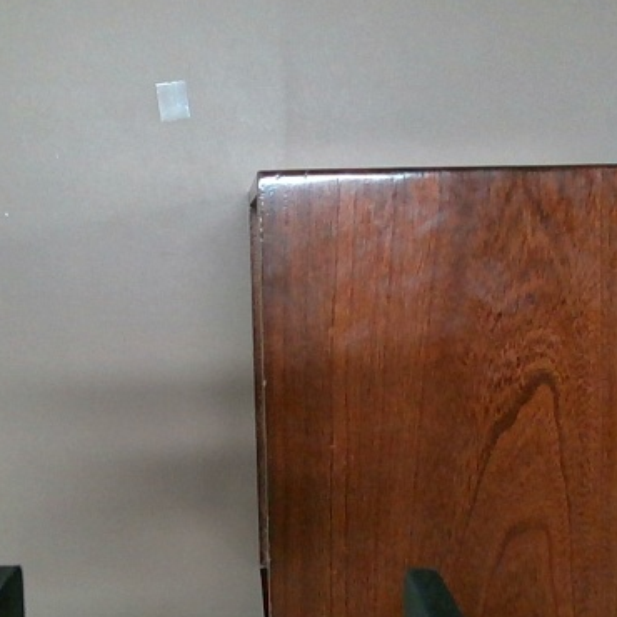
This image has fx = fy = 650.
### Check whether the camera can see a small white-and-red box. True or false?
False.

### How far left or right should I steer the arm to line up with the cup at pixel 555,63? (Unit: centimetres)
This photo doesn't show any cup.

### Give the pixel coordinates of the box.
486,434

